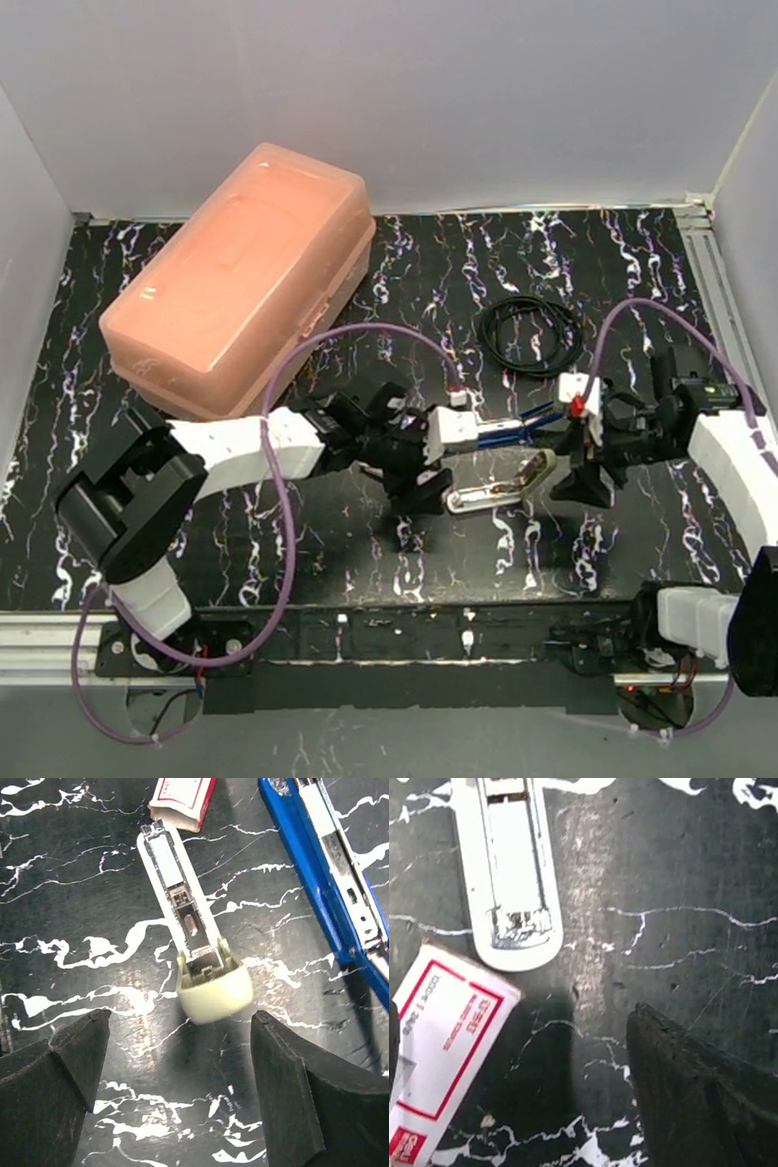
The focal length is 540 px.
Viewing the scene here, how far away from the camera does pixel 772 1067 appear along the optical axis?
0.693 ft

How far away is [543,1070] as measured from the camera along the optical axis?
0.190m

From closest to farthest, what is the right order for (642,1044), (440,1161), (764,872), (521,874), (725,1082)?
1. (725,1082)
2. (642,1044)
3. (521,874)
4. (440,1161)
5. (764,872)

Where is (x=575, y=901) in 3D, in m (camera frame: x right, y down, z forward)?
(-0.003, -0.025, 0.191)

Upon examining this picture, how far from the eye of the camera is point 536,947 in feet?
0.587

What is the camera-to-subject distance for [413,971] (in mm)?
160

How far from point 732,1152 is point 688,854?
14.0 centimetres

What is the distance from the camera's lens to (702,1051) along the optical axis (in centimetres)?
11.0

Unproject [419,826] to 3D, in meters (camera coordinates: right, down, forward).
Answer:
(-0.056, -0.050, 0.177)

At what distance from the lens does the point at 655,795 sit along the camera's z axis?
0.198 meters

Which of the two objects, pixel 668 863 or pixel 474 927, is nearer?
pixel 474 927

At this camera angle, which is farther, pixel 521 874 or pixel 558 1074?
pixel 558 1074

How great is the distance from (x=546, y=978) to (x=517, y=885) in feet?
0.132

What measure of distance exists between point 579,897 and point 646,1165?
0.098 metres

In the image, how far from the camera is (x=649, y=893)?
19.8 centimetres

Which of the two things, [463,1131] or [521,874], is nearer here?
[521,874]

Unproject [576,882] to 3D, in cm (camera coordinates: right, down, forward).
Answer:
(-0.3, -3.2, 19.1)

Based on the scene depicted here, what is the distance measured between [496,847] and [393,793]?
0.047 metres

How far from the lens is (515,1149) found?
188 millimetres

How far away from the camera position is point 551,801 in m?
0.188

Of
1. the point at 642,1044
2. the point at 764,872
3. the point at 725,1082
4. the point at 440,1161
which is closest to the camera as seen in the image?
the point at 725,1082

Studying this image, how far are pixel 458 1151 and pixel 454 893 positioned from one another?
8.8cm

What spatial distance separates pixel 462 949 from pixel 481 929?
12mm
